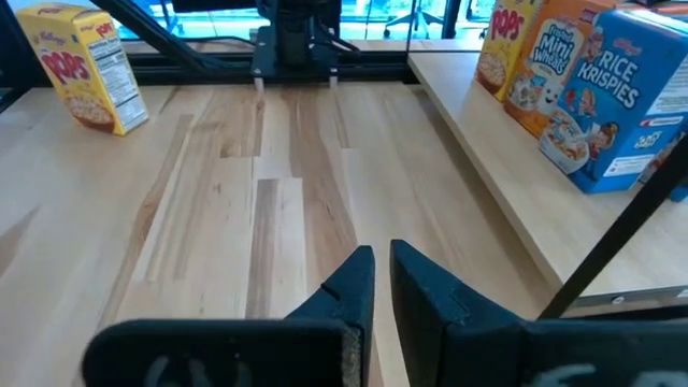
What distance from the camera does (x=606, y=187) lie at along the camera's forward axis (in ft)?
0.933

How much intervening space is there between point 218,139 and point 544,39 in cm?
35.2

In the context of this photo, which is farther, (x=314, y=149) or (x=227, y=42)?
(x=227, y=42)

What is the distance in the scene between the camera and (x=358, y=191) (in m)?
0.346

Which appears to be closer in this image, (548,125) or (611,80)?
(611,80)

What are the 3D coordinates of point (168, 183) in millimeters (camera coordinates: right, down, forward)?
(-179, -11, 342)

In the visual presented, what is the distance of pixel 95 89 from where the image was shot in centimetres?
36.1

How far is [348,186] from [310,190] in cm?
3.9

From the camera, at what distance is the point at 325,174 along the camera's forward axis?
0.364 metres

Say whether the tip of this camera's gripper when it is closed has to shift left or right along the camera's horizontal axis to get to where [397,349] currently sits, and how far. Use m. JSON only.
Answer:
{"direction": "right", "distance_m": 0.021}

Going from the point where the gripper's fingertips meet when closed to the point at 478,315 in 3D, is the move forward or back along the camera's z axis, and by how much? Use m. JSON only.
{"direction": "back", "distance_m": 0.048}

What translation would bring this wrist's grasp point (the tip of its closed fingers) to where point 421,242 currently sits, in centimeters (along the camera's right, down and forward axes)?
(5.2, 2.3, 19.2)

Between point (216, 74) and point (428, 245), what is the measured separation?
38.7cm

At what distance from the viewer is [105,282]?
257mm

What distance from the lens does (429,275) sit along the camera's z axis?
0.078m

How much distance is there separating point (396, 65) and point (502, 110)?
0.679ft

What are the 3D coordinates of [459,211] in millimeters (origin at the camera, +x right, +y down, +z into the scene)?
(105, 16, 333)

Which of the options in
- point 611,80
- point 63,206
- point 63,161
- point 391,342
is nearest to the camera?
point 391,342

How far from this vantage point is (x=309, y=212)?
0.323 meters

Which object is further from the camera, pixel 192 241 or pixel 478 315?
pixel 192 241

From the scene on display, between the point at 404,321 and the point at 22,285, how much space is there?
0.306 m

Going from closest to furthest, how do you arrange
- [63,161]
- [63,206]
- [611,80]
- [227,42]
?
[611,80]
[63,206]
[63,161]
[227,42]

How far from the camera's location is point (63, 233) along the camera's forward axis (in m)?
0.290

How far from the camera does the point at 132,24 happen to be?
0.439 metres

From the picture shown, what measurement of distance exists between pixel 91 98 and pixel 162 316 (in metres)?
0.273

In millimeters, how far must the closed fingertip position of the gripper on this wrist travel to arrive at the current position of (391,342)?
150

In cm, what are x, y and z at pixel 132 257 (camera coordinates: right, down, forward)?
(-17.3, 5.1, 27.6)
